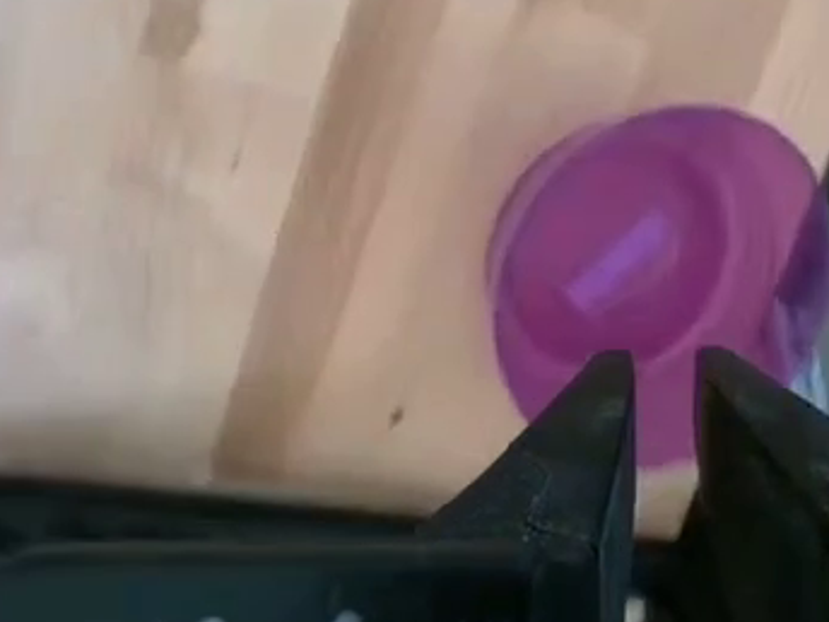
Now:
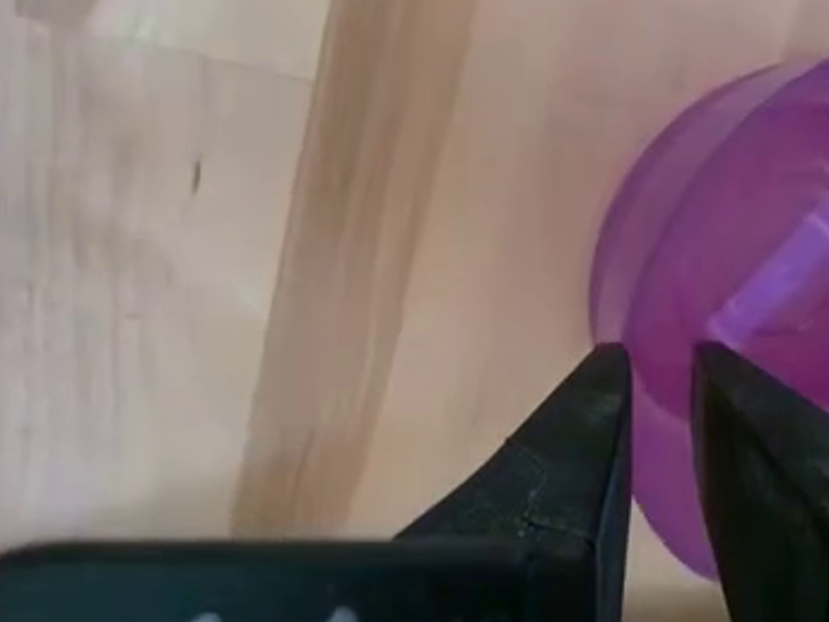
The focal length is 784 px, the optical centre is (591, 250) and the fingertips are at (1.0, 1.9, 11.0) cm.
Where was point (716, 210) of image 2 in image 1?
[575, 211]
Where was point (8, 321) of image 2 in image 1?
[104, 245]
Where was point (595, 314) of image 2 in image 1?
[488, 276]
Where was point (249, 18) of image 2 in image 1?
[279, 65]
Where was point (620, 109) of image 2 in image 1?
[515, 138]
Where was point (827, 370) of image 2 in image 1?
[649, 327]
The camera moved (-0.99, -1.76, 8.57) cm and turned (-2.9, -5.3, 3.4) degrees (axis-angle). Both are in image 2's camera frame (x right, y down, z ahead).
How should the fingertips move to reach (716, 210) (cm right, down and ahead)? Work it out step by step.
In image 1: (575, 211)
Lens distortion: small
With the camera's turn undone = (575, 211) rotated by (2.9, 5.3, -3.4) degrees = (644, 170)
Shift in x = 644 - 716 = -72 px
Pixels from centre = 644 - 591 = 53 px
Depth = (focal length * move right - pixels from centre * move ahead) / shift = (784 * (-0.99) - 53 * 8.57) / (-72) = (-776.16 - 454.21) / (-72) = -1230.37 / (-72) = 17.1 cm
Right of the camera = (x - centre x) * depth / focal length = (716 - 591) * 17.1 / 784 = 2.7 cm
Down from the camera = (y - centre y) * depth / focal length = (210 - 250) * 17.1 / 784 = -0.9 cm
Offset = (right, down, depth) - fingertips = (2.7, -0.9, 17.1) - (1.0, 1.9, 11.0) = (1.7, -2.8, 6.1) cm
Between the fingers? no
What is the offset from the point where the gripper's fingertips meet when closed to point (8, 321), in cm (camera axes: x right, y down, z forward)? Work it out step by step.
In image 1: (104, 245)
Lens distortion: small
With the camera's turn undone = (104, 245) rotated by (2.9, 5.3, -3.4) degrees = (198, 232)
Shift in x = 198 - 8 = 190 px
Pixels from centre = 198 - 591 = -393 px
Depth = (focal length * move right - pixels from centre * move ahead) / shift = (784 * (-0.99) - (-393) * 8.57) / 190 = (-776.16 - (-3368.01)) / 190 = 2591.85 / 190 = 13.6 cm
Right of the camera ~ -10.3 cm
Down from the camera ~ 1.2 cm
Offset = (right, down, depth) - fingertips = (-10.3, 1.2, 13.6) - (1.0, 1.9, 11.0) = (-11.3, -0.7, 2.6) cm
Between the fingers? no
